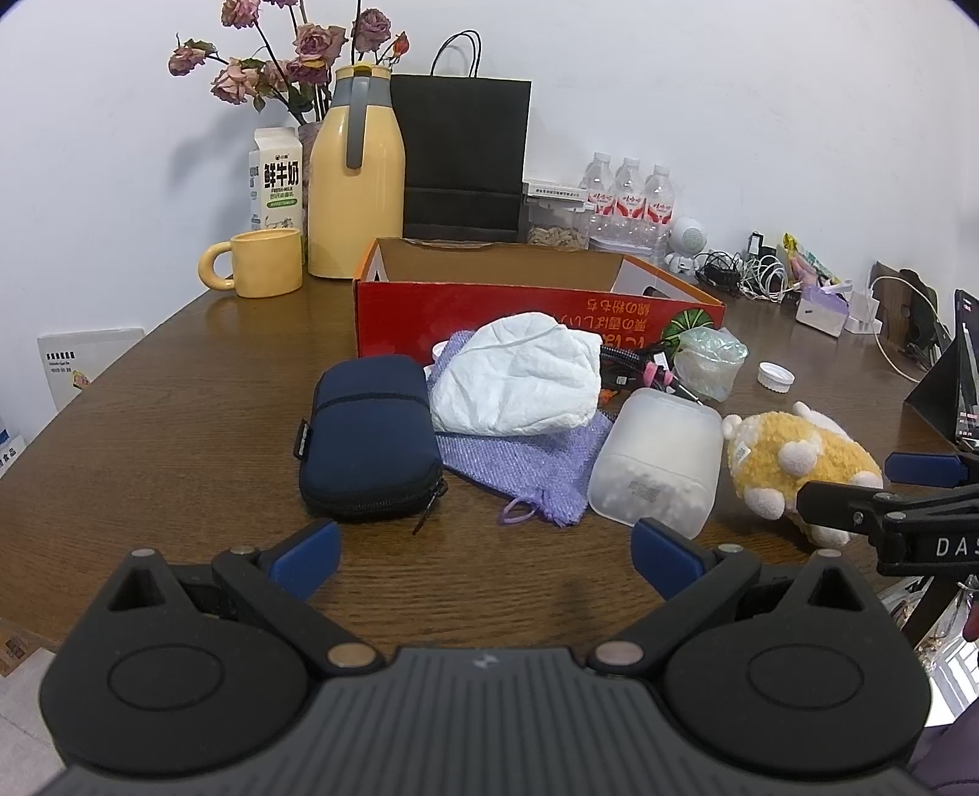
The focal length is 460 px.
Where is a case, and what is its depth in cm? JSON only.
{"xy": [368, 457], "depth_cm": 20.9}
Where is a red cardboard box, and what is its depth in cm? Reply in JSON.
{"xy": [416, 291], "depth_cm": 32.5}
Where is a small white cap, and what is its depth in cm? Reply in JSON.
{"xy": [773, 377], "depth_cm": 39.3}
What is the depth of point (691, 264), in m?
0.84
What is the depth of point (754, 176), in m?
0.79
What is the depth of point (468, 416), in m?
0.26
